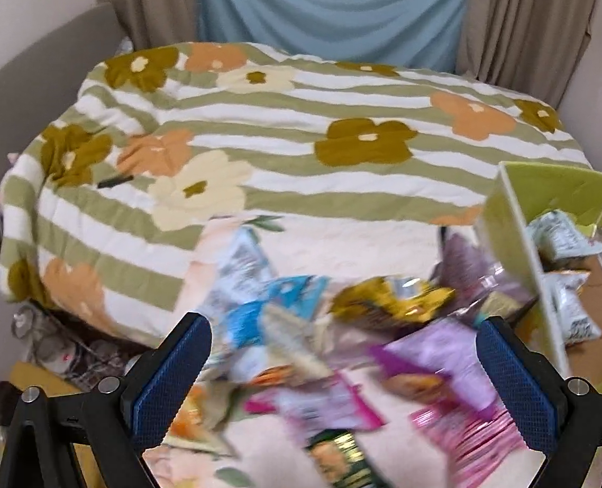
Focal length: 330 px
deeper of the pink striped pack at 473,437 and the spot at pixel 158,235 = The spot at pixel 158,235.
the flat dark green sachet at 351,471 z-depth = 26.0 cm.
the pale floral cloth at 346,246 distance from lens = 43.0 cm.
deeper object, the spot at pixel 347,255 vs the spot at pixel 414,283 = The spot at pixel 347,255.
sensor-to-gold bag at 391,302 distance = 29.3 cm.
